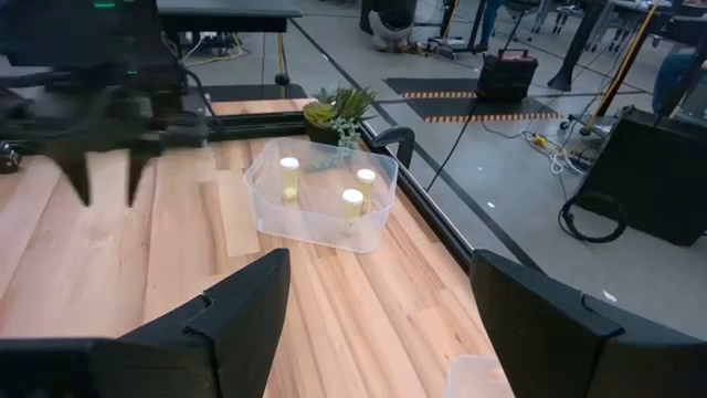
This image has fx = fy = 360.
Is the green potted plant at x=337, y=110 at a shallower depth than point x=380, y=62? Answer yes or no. Yes
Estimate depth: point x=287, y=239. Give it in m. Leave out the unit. 0.494
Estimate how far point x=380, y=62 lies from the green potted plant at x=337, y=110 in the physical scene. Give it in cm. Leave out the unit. 361.1
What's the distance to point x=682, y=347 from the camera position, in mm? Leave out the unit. 47
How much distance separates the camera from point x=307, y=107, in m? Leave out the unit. 0.673
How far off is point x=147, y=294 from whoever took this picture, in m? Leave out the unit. 0.401
